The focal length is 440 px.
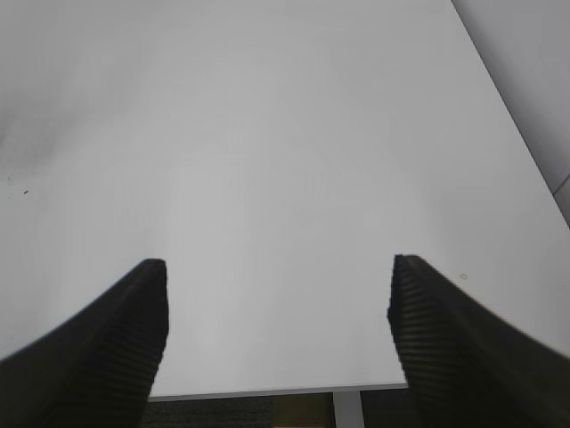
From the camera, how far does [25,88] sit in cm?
49.5

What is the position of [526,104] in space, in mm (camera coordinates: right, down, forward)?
(288, -112, 530)

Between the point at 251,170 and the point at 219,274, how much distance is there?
4.56 inches

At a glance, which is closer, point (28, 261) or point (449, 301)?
point (449, 301)

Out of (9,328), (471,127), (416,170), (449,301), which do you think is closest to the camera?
(449,301)

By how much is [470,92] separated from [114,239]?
16.76 inches

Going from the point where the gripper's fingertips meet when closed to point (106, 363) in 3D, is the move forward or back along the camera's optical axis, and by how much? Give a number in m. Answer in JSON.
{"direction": "back", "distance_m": 0.039}

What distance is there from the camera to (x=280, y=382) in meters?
0.32

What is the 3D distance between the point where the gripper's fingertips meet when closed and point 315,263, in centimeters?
26.3

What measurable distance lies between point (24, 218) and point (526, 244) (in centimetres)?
45.5

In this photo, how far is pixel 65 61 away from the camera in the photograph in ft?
1.73

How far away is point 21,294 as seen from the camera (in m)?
0.35

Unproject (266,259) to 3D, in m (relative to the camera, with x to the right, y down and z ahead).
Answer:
(-0.018, 0.054, 0.380)

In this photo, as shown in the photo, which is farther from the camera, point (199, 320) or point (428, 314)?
point (199, 320)

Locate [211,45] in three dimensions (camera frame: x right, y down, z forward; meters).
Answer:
(-0.095, -0.191, 0.553)

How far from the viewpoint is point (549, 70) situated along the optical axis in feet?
1.61

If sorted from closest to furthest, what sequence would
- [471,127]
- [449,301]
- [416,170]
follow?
[449,301], [416,170], [471,127]

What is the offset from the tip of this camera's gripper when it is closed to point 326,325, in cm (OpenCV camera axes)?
(3.3, 7.7, 22.8)

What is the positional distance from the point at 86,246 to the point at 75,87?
215 millimetres

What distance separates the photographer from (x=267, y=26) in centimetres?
58.4

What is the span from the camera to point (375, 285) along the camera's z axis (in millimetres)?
371

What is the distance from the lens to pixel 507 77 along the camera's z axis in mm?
560

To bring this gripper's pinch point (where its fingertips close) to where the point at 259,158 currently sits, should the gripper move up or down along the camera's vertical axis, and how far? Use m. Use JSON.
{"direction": "up", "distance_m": 0.066}

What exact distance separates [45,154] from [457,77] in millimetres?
471

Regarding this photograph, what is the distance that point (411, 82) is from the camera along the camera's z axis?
1.734 feet

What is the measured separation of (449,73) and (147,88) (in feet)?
1.19

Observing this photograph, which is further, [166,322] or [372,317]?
[372,317]
